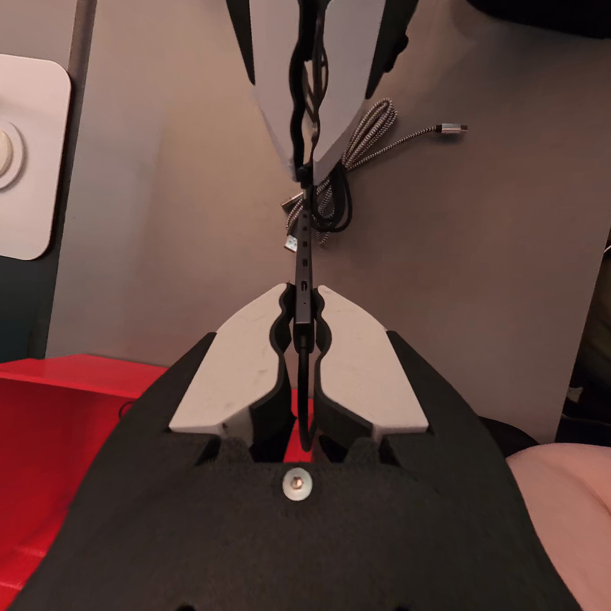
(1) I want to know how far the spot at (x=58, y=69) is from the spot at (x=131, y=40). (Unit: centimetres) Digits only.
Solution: 9.0
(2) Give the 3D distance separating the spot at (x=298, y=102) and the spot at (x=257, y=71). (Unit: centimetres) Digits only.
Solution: 2.6
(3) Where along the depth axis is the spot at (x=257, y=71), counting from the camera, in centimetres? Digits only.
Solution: 14.0
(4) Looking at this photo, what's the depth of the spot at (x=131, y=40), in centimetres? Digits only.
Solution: 28.5
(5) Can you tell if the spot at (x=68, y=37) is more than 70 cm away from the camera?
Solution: Nope
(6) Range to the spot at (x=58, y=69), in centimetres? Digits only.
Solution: 28.9
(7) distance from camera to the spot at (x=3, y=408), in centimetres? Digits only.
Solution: 23.7
